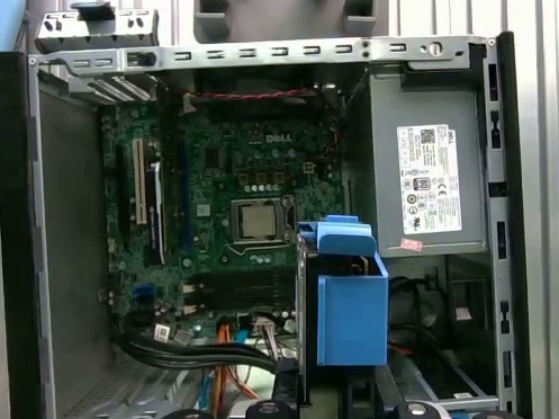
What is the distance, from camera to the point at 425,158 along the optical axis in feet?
1.031

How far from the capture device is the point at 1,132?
0.307 m

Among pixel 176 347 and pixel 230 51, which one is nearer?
pixel 230 51

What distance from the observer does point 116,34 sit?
1.123ft

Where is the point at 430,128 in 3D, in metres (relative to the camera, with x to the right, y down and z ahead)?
(0.109, -0.058, 0.314)

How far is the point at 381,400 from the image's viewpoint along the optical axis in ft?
0.389

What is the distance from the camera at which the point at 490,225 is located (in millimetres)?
305

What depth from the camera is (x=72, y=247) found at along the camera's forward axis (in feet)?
1.307

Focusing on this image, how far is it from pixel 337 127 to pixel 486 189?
185 mm

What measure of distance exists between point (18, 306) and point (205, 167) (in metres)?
0.211

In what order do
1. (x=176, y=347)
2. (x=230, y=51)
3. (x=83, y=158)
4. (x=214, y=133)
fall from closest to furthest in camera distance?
(x=230, y=51) → (x=176, y=347) → (x=83, y=158) → (x=214, y=133)

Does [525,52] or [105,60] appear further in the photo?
[525,52]

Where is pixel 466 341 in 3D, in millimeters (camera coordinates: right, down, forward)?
(174, 123, 405)

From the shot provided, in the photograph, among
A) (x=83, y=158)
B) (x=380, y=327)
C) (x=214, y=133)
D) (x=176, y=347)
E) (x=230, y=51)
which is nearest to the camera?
(x=380, y=327)

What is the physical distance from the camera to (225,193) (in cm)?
46.0

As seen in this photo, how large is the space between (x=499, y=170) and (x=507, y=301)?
0.303ft

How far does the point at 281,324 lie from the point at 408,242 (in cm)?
18.1

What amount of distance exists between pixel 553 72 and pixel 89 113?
19.35 inches

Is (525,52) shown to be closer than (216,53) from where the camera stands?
No

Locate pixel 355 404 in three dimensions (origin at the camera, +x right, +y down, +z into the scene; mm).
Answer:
(22, 57, 129)

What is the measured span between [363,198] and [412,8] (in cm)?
24.0

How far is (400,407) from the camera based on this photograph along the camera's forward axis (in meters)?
0.110

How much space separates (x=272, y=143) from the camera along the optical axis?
0.457m
